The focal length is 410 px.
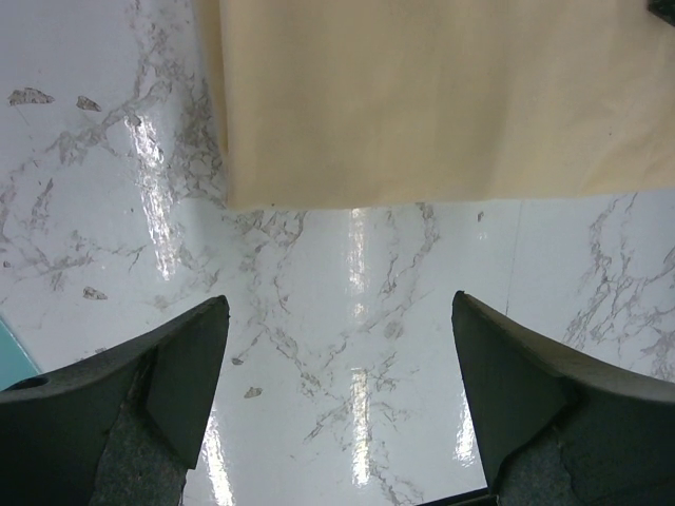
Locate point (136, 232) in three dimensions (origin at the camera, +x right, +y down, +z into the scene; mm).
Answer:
(-100, -11, 198)

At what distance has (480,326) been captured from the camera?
0.119 metres

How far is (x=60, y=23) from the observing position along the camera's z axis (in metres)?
0.162

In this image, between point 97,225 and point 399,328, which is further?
point 399,328

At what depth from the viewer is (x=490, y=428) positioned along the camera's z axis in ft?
0.366

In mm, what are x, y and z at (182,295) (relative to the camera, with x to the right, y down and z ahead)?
(-84, 22, 215)

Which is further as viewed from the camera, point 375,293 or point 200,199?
point 375,293

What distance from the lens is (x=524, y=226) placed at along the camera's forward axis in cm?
25.0

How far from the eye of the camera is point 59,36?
0.163 metres

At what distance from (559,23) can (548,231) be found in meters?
0.120

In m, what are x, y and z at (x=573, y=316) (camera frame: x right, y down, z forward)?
(0.162, 0.044, 0.289)

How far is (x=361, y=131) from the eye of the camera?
0.591ft

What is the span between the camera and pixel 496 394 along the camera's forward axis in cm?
10.8

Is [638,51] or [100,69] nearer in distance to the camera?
[100,69]

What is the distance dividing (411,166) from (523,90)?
62 millimetres

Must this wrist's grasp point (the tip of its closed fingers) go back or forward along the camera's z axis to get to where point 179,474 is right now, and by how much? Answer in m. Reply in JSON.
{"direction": "back", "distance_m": 0.044}

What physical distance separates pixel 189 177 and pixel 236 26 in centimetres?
7.1

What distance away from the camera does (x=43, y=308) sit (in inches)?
7.91

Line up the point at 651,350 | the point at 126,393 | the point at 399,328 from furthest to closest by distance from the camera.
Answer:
the point at 651,350 > the point at 399,328 > the point at 126,393

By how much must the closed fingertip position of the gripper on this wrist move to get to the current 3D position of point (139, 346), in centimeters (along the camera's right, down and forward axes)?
(-4.6, 0.3, -5.2)

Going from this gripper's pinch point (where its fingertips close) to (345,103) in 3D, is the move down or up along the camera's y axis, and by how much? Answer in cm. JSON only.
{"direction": "up", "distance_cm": 8.2}

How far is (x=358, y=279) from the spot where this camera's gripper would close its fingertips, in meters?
0.088

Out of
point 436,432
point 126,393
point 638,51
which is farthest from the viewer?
point 436,432

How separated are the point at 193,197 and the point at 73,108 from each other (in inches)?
2.38

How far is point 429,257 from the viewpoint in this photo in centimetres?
24.2

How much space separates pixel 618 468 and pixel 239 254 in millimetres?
183

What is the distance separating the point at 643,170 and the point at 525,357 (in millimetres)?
206
